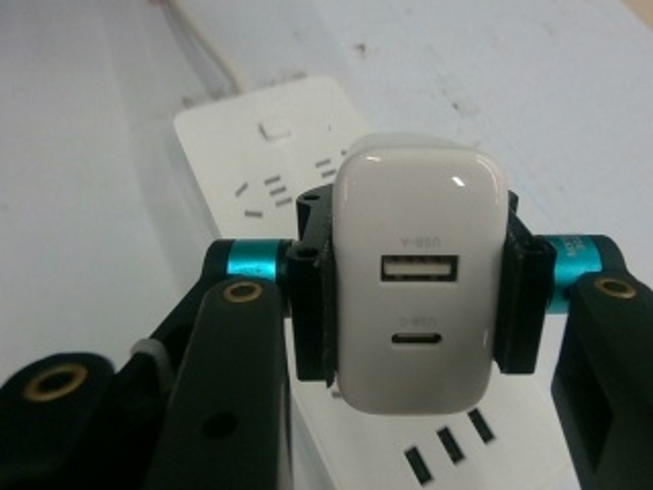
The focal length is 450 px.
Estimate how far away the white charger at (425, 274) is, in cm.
9.4
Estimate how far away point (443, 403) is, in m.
0.10
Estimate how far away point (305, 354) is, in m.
0.09
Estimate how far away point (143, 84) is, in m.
0.26
